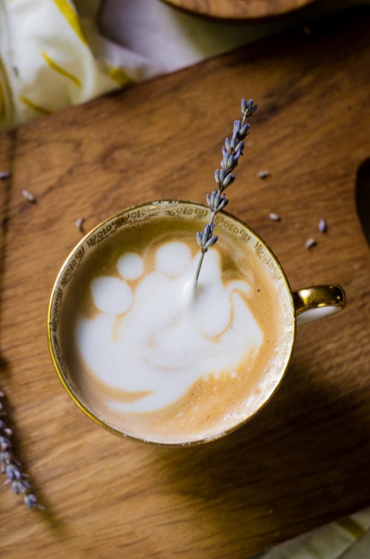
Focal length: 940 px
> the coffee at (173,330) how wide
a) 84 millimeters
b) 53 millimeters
a) 84 millimeters
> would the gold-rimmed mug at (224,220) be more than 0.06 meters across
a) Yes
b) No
a) Yes
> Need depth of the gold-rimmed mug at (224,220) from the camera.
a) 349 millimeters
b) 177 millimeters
a) 349 millimeters
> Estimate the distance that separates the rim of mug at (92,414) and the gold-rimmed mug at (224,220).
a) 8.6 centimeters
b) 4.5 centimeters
a) 8.6 centimeters
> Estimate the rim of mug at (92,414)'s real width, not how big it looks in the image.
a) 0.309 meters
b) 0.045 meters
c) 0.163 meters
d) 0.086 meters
d) 0.086 meters
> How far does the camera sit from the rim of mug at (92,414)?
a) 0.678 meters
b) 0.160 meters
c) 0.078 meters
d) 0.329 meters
d) 0.329 meters
